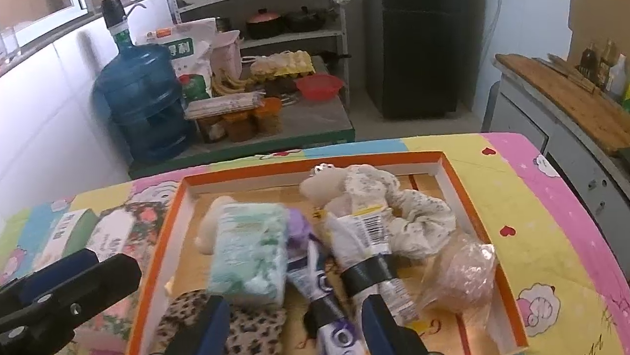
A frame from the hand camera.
How wide should I open the fingers to get around the pale tissue pack? Report lengths in inches. A rough figure will do. Return JSON.
Answer: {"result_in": 2}
Please tell me the depth of the pale tissue pack as seen from the camera. Report lengths in inches. A rough figure will do. Return JSON.
Answer: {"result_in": 8}
Tell me which of the floral scrunchie and the leopard-print cloth is more distant from the lens. Return JSON.
Answer: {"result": "floral scrunchie"}
What's the distance to the orange-rimmed tray from the camera position? Report lengths in inches. A rough figure will do. Return JSON.
Answer: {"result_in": 13}
